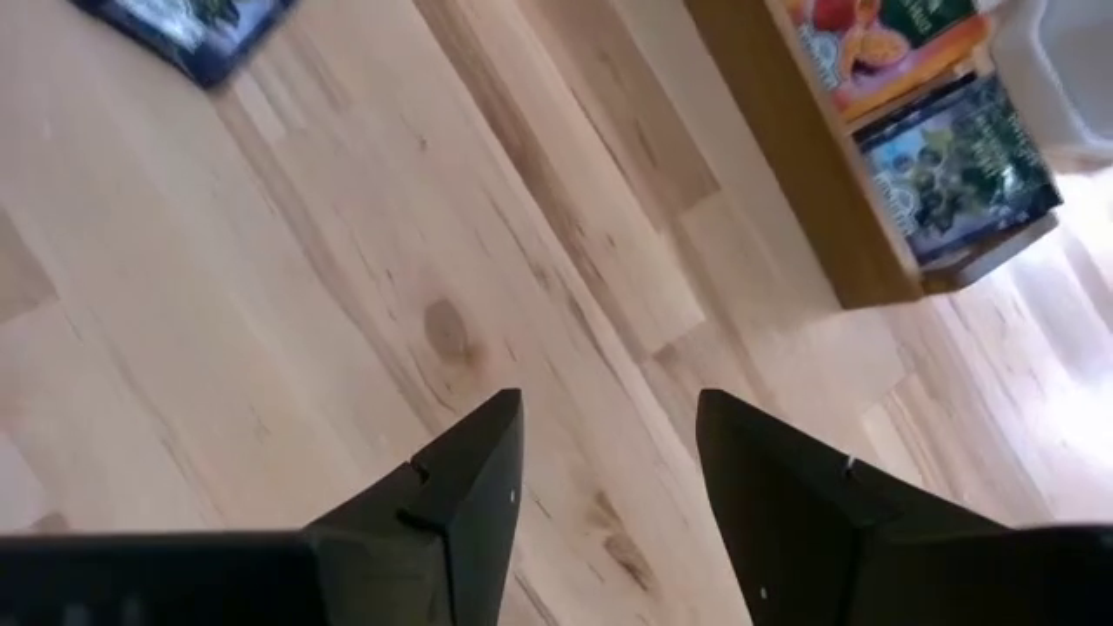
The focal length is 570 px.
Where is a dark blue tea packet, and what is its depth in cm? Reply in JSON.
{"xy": [202, 33], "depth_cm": 22.8}
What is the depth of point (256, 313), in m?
0.226
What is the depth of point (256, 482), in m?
0.220
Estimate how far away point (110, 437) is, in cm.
21.0
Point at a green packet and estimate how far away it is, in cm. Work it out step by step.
Position in the image: (964, 181)
Opposite edges: (922, 97), (990, 234)
Size in the image = √((990 - 922)² + (234 - 97)²) = 153 px
Real size ≈ 6.9 cm
Distance from the camera = focal length × real size / size in the image = 570 × 6.9 / 153 = 25.7 cm
